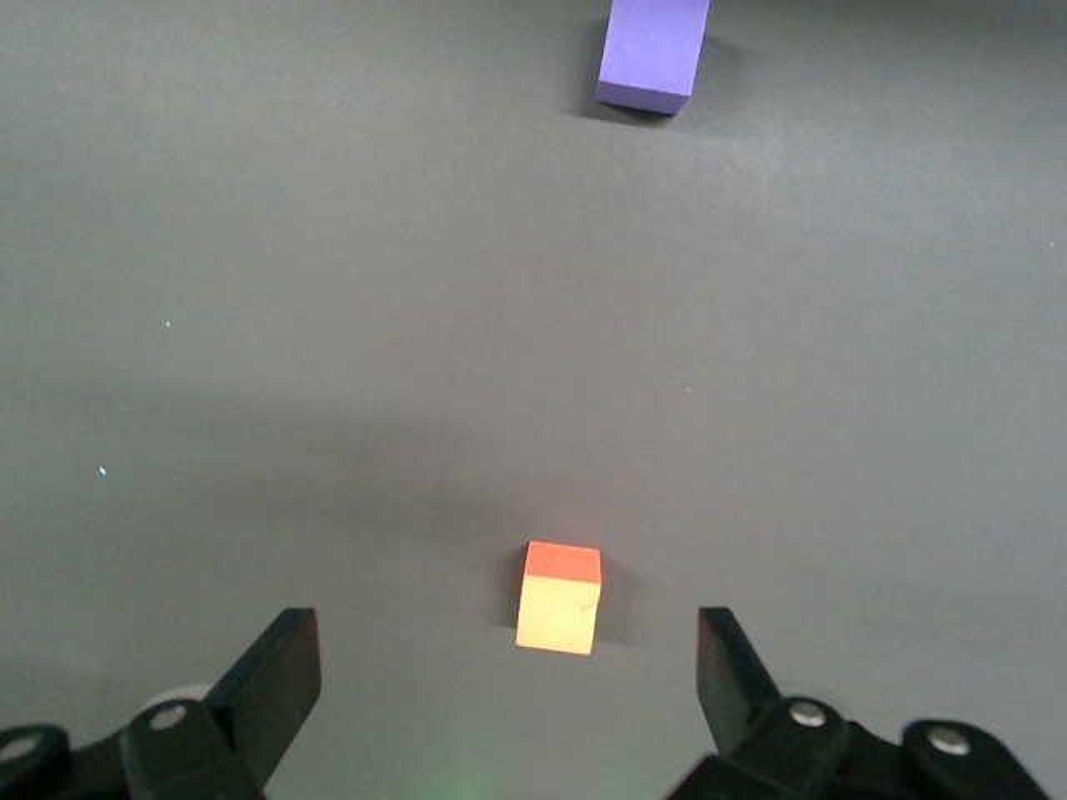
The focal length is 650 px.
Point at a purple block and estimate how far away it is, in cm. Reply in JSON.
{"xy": [654, 55], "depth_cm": 41.0}
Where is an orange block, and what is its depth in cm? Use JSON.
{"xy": [559, 599], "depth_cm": 49.7}
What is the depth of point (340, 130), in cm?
48.8
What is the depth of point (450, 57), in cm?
47.2
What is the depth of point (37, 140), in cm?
50.3
